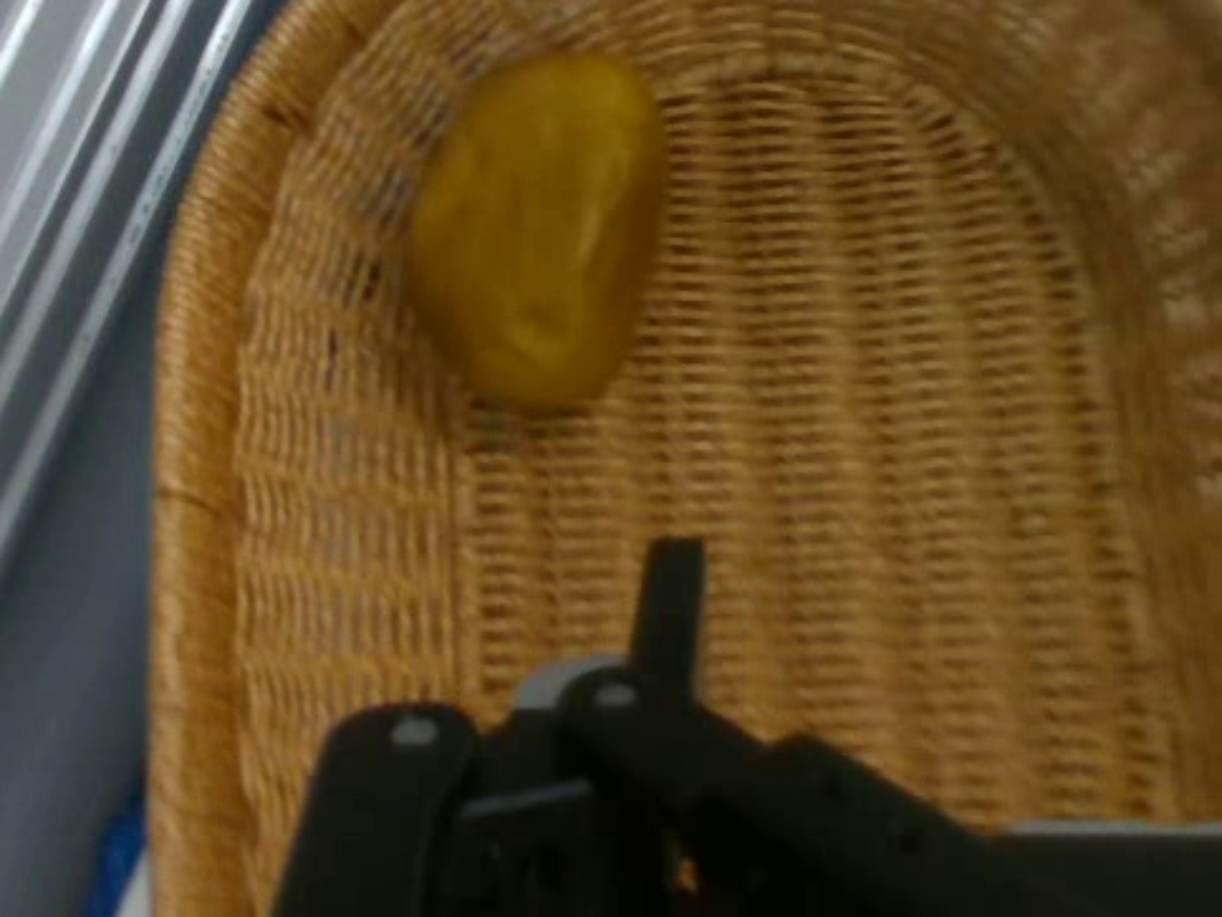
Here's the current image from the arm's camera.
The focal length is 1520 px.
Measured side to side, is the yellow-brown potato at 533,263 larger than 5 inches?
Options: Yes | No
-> No
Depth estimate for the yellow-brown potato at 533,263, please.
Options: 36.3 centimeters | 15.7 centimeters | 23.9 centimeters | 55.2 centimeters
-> 36.3 centimeters
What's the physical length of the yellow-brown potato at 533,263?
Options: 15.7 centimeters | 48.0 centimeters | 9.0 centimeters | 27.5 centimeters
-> 9.0 centimeters
